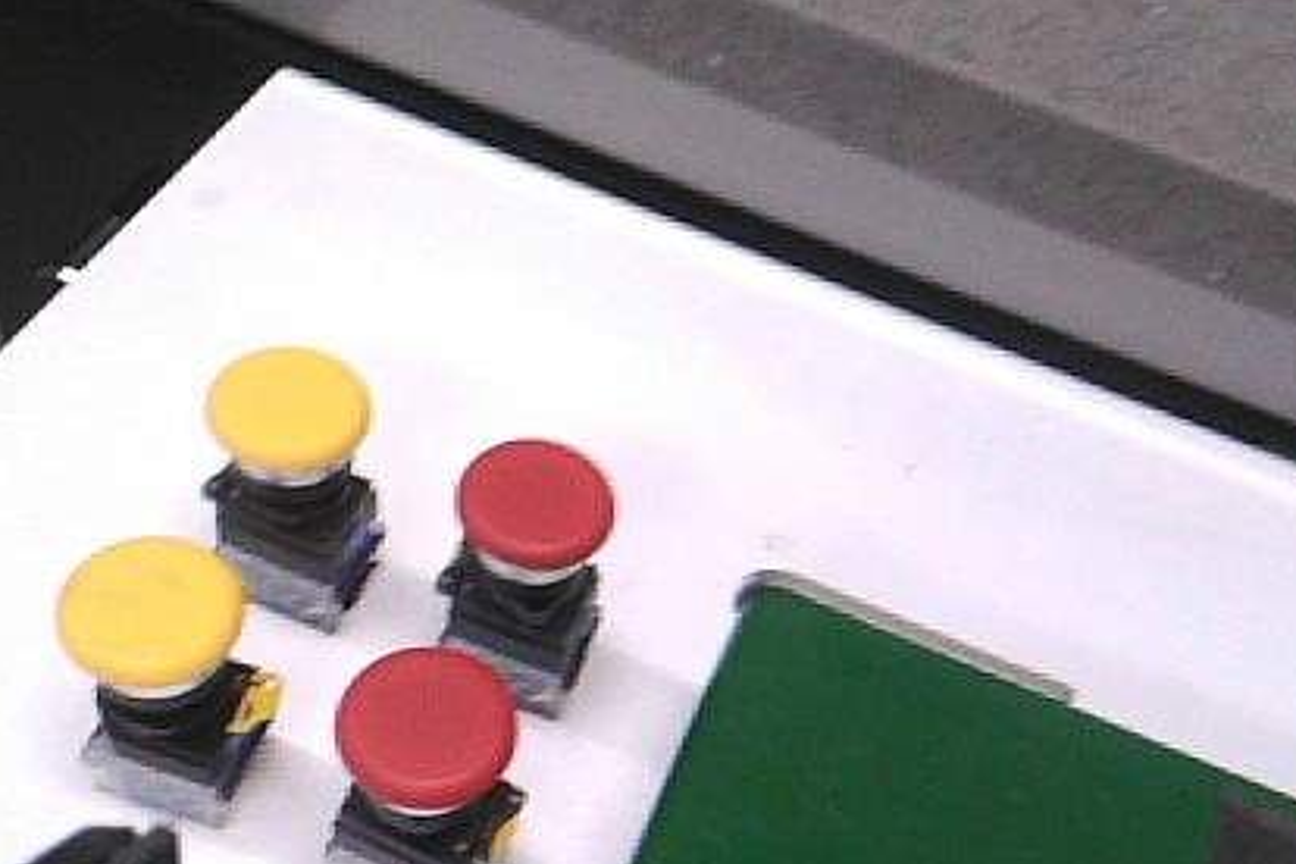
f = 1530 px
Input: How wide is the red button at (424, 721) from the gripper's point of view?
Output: approx. 3.7 cm
